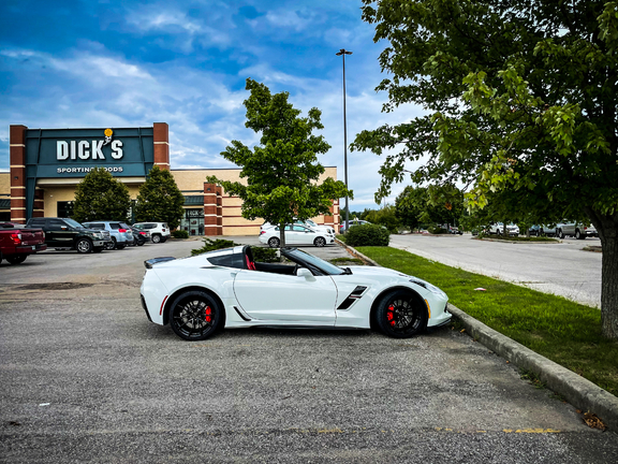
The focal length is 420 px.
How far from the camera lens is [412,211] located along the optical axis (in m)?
5.85

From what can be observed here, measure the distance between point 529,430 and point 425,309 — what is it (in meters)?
2.57

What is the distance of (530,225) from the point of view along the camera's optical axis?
5.45 metres

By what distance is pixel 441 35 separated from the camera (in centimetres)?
501

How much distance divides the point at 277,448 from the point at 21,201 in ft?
183

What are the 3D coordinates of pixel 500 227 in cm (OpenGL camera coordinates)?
(2163, 54, -4748)

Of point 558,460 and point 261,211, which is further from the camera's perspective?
point 261,211

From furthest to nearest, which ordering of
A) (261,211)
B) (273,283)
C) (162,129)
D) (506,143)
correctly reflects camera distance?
(162,129)
(261,211)
(273,283)
(506,143)

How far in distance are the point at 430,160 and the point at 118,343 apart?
4789 mm

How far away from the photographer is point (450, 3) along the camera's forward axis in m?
4.57

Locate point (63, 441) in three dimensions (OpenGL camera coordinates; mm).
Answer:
(-1701, -1456, -2968)

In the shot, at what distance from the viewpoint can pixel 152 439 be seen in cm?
298

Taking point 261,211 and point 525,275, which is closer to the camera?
point 525,275

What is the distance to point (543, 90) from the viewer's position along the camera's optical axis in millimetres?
4803

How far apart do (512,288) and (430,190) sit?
5.04 meters

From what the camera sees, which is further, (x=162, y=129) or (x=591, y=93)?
(x=162, y=129)

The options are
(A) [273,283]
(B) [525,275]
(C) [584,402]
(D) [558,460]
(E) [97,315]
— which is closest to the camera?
(D) [558,460]

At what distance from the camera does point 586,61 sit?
14.0 ft

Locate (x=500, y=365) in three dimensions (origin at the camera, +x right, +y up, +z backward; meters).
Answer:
(2.07, -1.44, -4.55)

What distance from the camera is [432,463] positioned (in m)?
2.66

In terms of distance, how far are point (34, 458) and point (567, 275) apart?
12.8m

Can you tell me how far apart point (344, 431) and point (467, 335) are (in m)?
3.35

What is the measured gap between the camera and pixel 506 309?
671 centimetres
